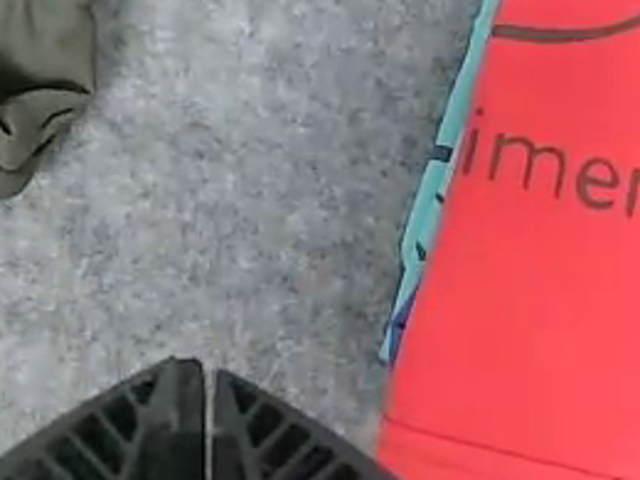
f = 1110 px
The scene depth at the bare grey worktop at x=259, y=114 is 303 mm.
Of the spot at x=203, y=286 and the spot at x=178, y=417, the more distant from the viewpoint is the spot at x=203, y=286.
The spot at x=599, y=141 has a depth from the camera of 273 mm.
The distance between the camera and the spot at x=35, y=193 comes out to 290 mm.
The camera is separated from the spot at x=284, y=220 by 303 mm.
